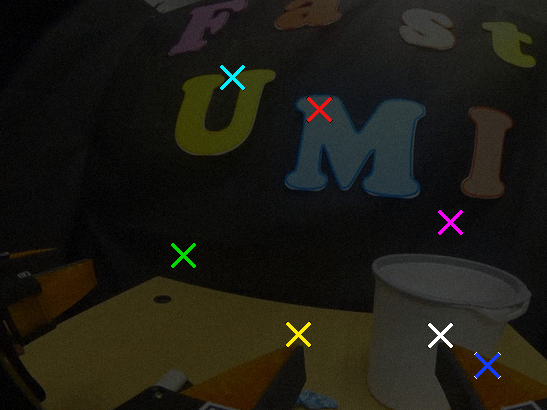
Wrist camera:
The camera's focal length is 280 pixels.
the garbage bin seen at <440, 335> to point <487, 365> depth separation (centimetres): 14
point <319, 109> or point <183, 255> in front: point <319, 109>
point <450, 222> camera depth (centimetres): 65
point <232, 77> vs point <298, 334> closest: point <298, 334>
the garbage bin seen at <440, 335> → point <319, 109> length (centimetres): 68
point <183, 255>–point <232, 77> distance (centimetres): 64
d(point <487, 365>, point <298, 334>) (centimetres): 49
